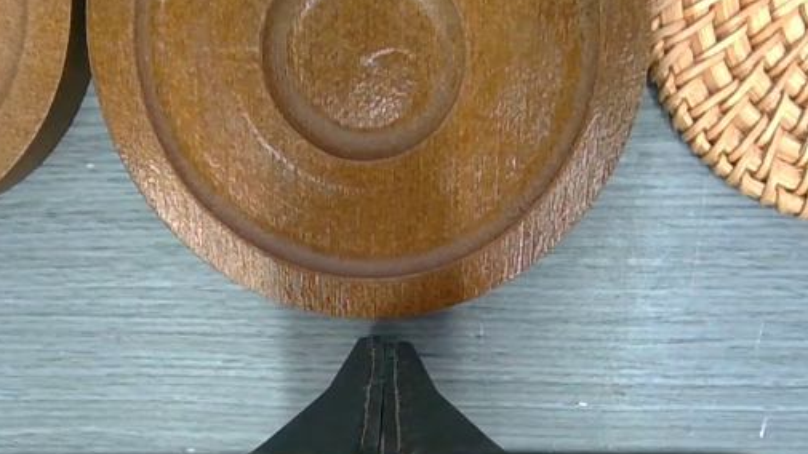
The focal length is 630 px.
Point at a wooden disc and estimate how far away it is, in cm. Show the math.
Location: (372, 91)
Edges: (101, 102), (637, 102)
Apparent size = 637 − 101 = 536 px
Physical size ≈ 10.6 cm
Distance = focal length × physical size / apparent size = 630 × 10.6 / 536 = 12.5 cm
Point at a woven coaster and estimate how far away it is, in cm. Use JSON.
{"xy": [783, 0], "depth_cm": 11.7}
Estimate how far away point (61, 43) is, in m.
0.12
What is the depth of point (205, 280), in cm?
14.9
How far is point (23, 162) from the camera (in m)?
0.14
